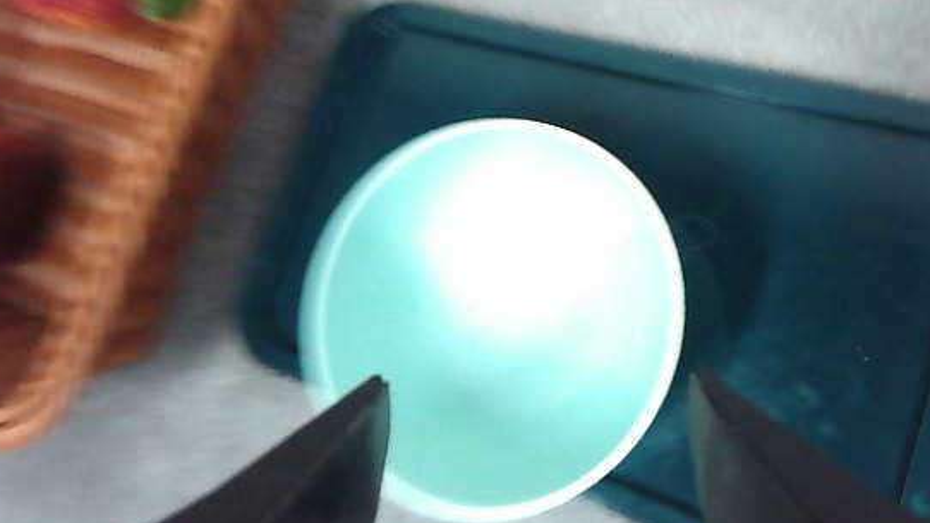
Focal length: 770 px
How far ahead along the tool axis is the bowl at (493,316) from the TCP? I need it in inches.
About 6.2 in.
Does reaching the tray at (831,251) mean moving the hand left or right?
Right, no doubt.
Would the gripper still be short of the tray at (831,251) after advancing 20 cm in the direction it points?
no
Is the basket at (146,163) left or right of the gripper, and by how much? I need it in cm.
Roughly 14.2 cm left for the basket at (146,163).
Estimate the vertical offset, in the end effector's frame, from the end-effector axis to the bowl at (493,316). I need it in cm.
For the arm to point straight at the bowl at (493,316), its up/down shift in gripper coordinates is 7.2 cm down.
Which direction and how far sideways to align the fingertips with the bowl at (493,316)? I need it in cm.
1.7 cm left to line up with the bowl at (493,316).
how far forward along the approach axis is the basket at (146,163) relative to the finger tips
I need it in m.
0.167 m forward.
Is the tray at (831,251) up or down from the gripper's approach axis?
To aim directly at the tray at (831,251), the end effector must shift, in its own frame, down.
